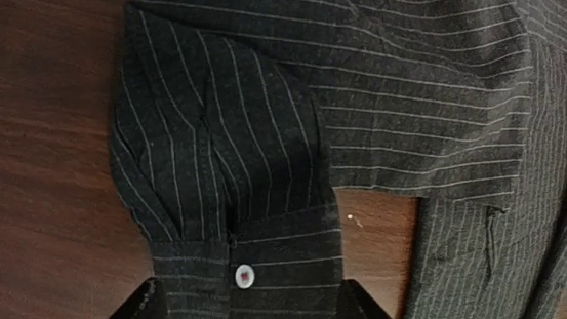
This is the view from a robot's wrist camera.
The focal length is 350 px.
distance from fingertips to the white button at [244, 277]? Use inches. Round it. 3 inches.
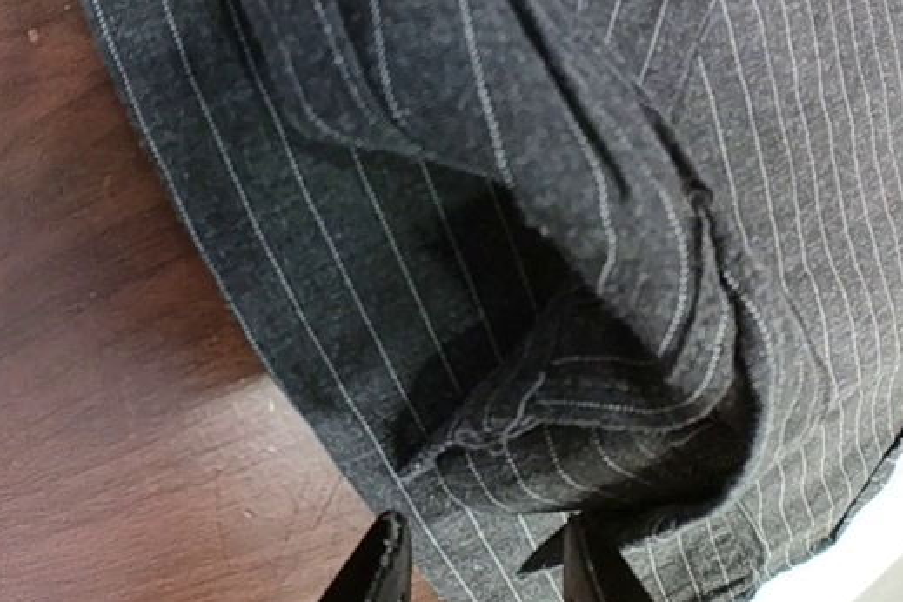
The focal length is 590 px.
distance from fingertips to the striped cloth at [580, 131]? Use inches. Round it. 3 inches.
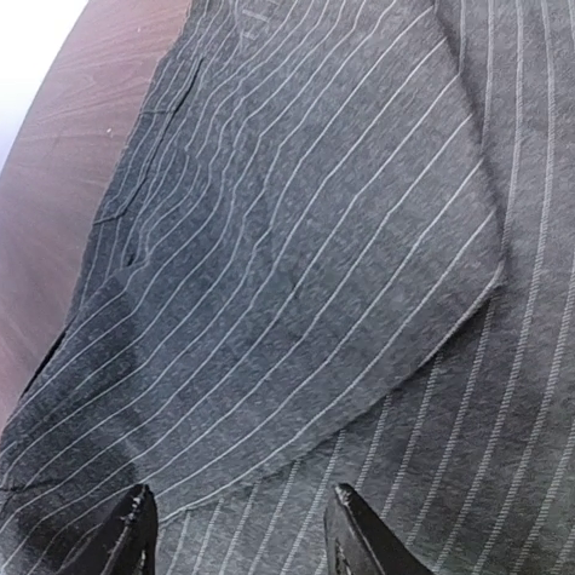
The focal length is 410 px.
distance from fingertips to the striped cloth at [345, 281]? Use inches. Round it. 3 inches.
